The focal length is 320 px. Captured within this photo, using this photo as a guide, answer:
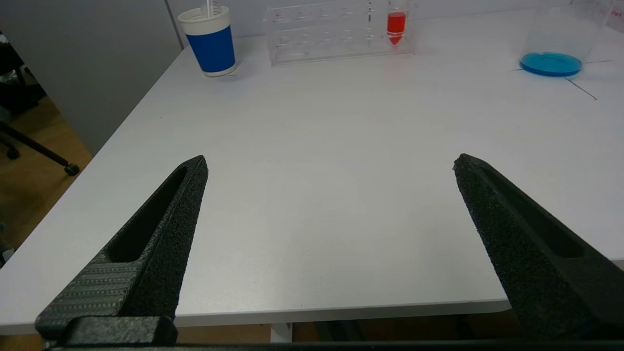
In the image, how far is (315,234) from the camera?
26.0 cm

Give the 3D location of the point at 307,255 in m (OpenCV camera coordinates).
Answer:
(-0.001, 0.064, 0.245)

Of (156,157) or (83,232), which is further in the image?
(156,157)

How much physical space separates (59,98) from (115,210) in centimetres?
79.7

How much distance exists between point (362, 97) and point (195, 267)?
11.57 inches

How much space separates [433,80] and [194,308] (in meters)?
0.399

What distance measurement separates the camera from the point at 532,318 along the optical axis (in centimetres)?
7.7

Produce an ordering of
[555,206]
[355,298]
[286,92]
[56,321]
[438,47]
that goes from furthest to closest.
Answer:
[438,47], [286,92], [555,206], [355,298], [56,321]

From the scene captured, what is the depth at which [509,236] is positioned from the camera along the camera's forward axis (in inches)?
3.44

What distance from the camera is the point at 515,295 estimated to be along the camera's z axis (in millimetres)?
85

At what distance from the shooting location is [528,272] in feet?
0.260

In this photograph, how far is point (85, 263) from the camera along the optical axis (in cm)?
26.1

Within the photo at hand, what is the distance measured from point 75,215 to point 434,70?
0.481 m

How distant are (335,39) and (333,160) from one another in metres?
0.305

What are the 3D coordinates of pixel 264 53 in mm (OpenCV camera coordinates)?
(-82, -221, 581)

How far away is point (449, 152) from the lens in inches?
12.53

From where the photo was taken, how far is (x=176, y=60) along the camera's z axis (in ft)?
1.979

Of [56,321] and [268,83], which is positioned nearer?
[56,321]

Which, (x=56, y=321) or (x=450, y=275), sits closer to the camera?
(x=56, y=321)

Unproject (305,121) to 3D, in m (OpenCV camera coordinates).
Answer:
(-0.004, -0.064, 0.389)

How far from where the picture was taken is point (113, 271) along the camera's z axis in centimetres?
7.1

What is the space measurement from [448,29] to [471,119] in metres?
0.311

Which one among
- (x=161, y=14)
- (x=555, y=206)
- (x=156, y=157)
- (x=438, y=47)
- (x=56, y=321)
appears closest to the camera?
(x=56, y=321)
